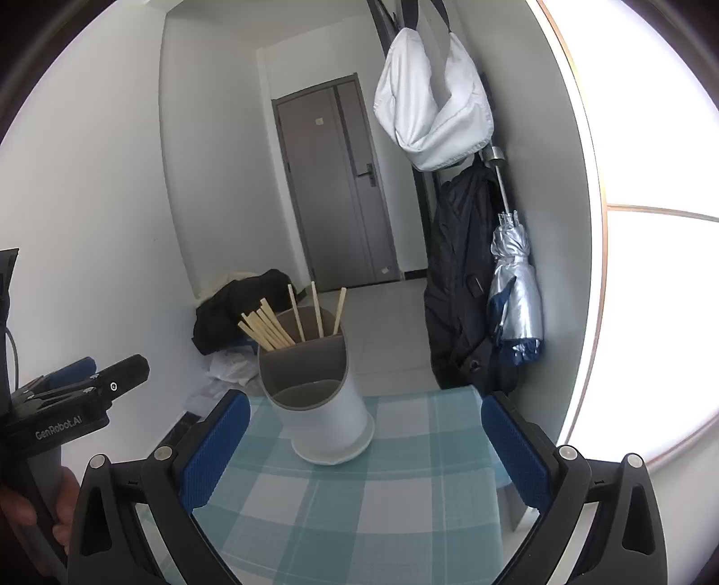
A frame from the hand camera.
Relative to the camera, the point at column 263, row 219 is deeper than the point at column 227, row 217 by 0.47 metres.
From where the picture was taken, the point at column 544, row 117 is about 0.21 metres away.
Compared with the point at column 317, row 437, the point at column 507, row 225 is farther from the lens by 0.07 metres.
